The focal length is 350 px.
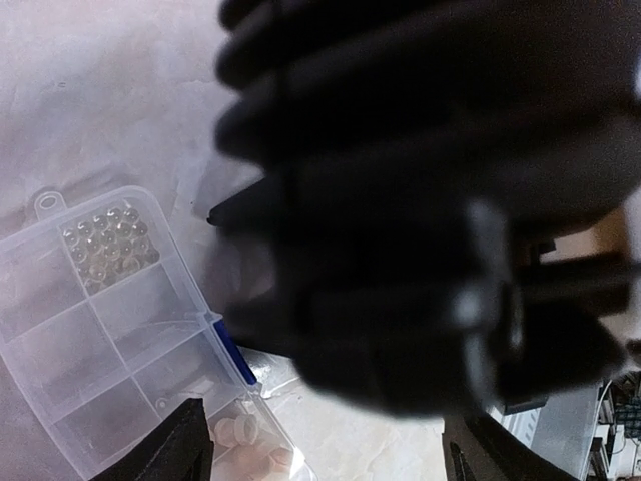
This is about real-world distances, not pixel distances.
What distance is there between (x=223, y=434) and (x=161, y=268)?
2.64 inches

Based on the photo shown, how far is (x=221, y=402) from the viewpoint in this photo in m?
0.121

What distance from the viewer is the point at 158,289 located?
0.384 ft

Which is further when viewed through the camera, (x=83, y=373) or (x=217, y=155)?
(x=217, y=155)

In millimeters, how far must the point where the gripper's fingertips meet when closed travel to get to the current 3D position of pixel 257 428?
48

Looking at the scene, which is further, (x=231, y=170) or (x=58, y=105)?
(x=231, y=170)

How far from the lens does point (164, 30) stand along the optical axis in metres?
0.134

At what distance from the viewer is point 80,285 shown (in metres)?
0.099

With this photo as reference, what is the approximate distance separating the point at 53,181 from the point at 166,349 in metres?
0.073

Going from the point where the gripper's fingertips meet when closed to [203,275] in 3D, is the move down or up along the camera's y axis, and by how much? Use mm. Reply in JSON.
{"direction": "up", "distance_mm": 38}

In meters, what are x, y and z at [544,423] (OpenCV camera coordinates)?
(0.249, 0.203, 0.304)

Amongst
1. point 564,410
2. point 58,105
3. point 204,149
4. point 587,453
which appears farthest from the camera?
point 587,453

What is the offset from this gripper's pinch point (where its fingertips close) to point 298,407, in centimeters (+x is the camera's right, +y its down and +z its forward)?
(-1.1, 2.1, 4.7)

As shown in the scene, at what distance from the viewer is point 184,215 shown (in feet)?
0.421

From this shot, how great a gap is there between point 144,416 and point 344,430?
0.304 ft

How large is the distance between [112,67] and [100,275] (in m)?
0.085

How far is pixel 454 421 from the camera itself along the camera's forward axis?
0.085m

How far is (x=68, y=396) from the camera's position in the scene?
3.47 inches

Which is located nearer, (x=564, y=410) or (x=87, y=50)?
(x=87, y=50)

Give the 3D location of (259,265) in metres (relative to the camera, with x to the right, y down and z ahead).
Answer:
(-0.025, 0.010, 0.144)

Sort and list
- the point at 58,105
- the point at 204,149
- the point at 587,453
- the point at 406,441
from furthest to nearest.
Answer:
1. the point at 587,453
2. the point at 406,441
3. the point at 204,149
4. the point at 58,105

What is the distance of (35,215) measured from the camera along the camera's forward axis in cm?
9.3

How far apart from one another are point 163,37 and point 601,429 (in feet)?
3.001

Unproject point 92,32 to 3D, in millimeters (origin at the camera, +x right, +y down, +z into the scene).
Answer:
(-99, -90, 112)

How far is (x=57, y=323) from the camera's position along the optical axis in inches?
3.61

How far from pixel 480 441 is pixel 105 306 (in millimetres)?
118

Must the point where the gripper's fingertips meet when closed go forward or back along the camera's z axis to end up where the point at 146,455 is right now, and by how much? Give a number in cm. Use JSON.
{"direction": "back", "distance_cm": 3.3}
